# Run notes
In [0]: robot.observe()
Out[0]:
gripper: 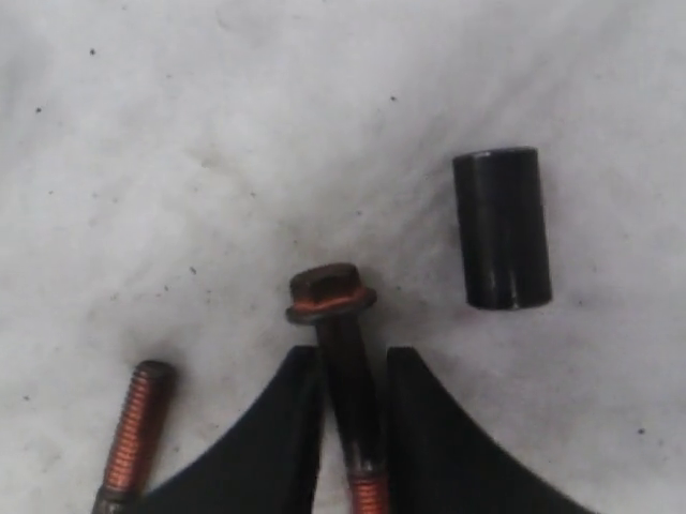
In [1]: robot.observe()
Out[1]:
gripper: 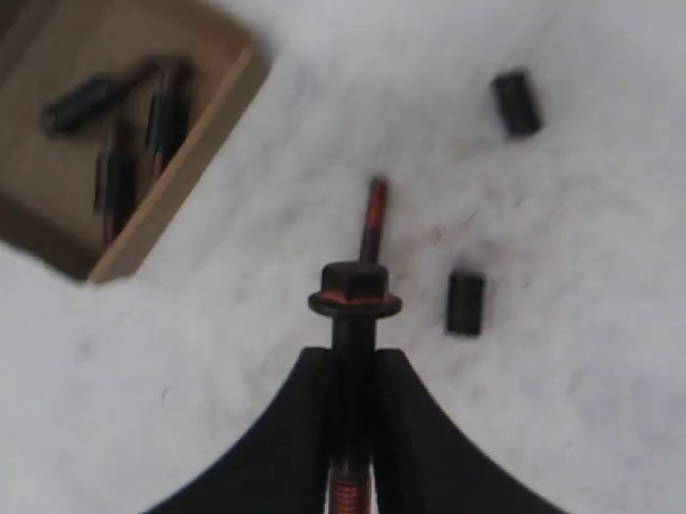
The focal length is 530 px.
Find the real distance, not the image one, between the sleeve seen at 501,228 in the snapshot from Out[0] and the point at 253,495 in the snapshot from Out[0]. 0.071 meters.
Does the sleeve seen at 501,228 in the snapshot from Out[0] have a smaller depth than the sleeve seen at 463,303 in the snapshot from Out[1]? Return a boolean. True
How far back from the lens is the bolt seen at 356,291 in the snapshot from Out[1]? 0.111 meters.
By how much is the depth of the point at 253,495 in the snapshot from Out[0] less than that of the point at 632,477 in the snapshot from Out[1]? 0.210 meters.
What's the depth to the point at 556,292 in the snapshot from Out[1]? 0.280 meters.
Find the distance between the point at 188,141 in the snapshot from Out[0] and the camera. 0.124 meters.
